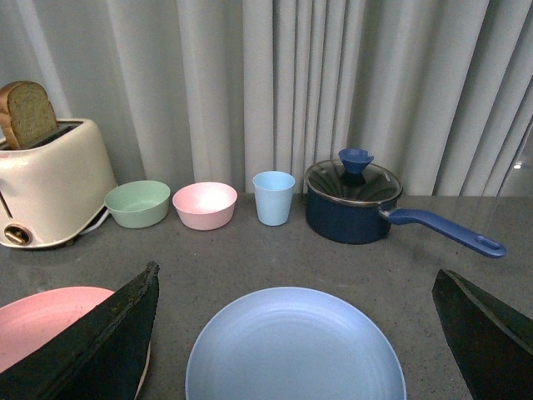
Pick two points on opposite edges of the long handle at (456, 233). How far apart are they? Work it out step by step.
Actual span ≈ 16.2 cm
Edge pixels: (389, 210), (506, 250)
Apparent span = √((506 - 389)² + (250 - 210)²) = 124 px
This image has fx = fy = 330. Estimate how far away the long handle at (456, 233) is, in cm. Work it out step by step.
Distance = focal length × actual span / apparent span = 330 × 16.2 / 124 = 43.1 cm
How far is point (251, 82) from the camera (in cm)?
58.9
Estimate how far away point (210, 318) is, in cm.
42.7
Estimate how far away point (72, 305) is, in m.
0.41
